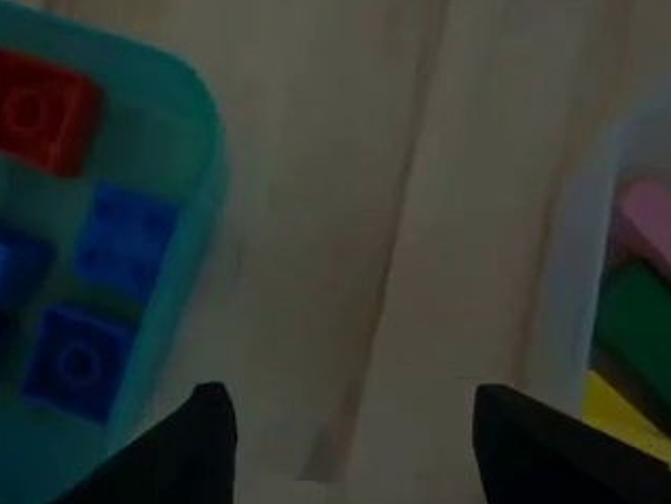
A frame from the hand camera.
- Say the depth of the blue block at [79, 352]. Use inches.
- about 8.7 inches
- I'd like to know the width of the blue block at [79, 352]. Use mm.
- about 30 millimetres
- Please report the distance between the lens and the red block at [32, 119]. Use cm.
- about 22.0 centimetres
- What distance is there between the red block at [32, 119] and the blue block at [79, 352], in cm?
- about 7.6 centimetres
